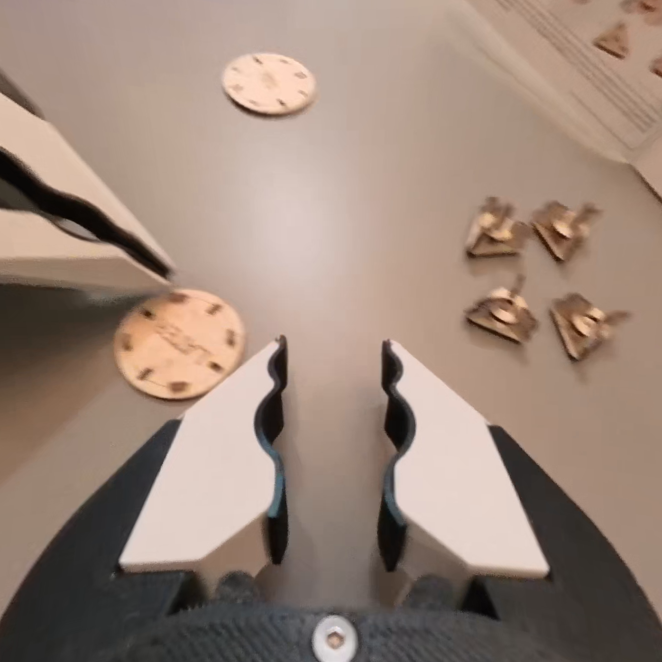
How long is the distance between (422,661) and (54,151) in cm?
18.1

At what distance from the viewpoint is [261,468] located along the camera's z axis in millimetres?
77

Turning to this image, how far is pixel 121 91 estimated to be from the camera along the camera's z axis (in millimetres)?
243

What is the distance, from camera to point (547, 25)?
26.0 cm

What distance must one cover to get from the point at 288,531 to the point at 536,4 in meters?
0.334

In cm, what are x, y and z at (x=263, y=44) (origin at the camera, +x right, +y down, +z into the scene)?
(-4.3, -18.3, 27.5)

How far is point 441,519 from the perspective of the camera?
6.6 centimetres

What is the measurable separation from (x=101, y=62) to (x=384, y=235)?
0.203 m

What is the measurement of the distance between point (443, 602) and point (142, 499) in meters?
0.057

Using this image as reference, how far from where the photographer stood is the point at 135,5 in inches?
11.13

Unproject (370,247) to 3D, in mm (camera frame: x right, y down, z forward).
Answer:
(21, -41, 204)

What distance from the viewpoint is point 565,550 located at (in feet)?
0.197

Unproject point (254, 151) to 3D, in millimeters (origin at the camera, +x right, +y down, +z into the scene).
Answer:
(-43, -98, 230)

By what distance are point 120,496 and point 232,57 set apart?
28.2 cm

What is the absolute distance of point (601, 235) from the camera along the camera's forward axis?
220mm

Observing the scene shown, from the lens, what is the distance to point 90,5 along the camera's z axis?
0.914 ft

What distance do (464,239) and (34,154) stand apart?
0.187m

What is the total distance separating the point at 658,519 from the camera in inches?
5.86
